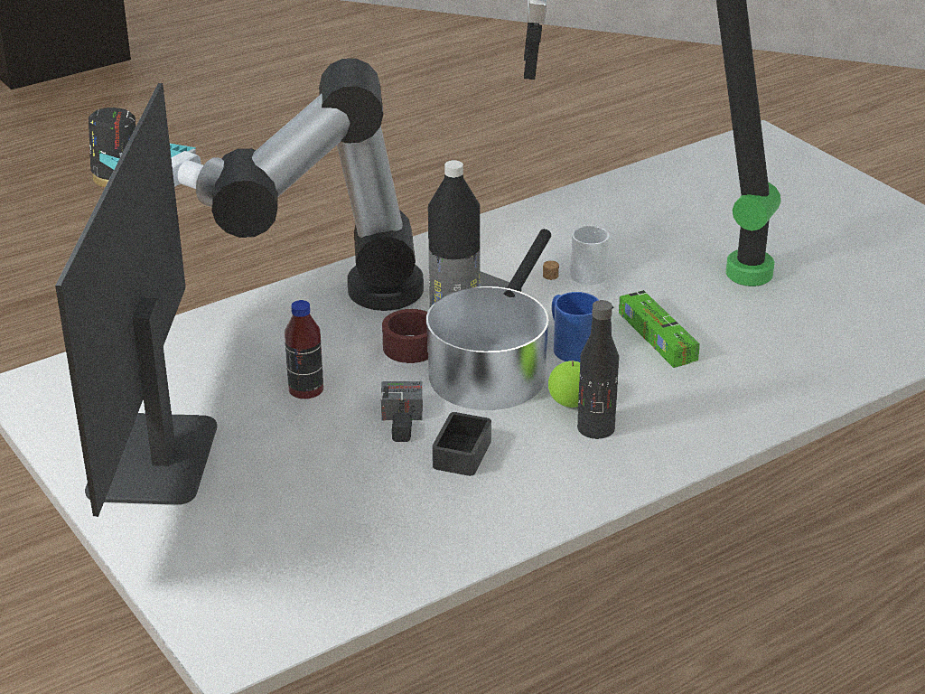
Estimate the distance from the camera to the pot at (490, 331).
283 centimetres

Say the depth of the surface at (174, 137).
540 centimetres

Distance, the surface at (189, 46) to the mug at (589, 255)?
342 centimetres

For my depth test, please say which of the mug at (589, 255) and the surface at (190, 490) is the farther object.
The mug at (589, 255)

